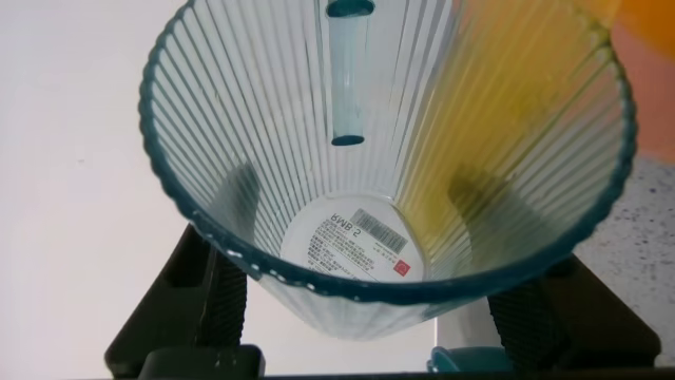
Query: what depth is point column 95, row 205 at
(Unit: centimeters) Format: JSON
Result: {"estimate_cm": 32.0}
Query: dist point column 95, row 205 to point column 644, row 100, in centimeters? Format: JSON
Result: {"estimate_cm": 39.3}
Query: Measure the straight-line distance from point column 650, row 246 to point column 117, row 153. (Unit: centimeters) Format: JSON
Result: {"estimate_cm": 40.4}
